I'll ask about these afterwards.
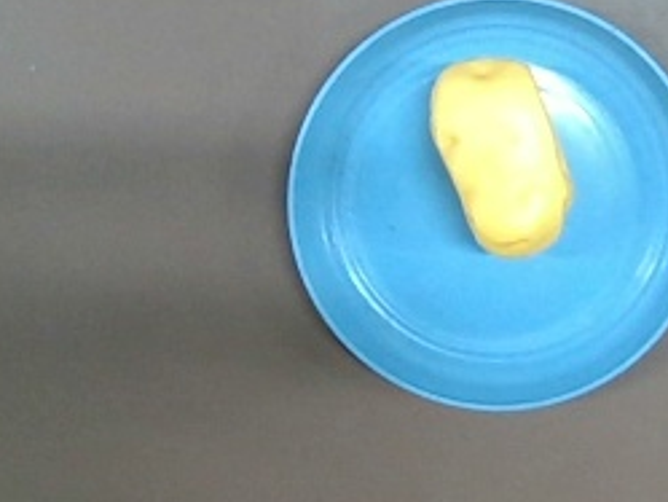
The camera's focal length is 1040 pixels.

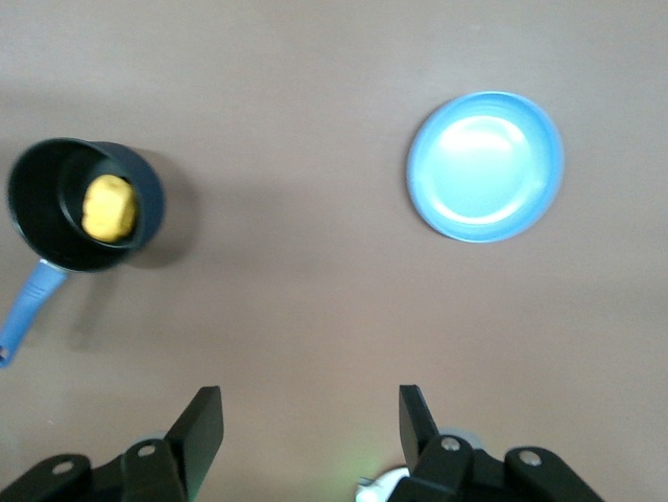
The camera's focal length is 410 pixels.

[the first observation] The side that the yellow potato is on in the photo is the right.
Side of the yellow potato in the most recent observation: left.
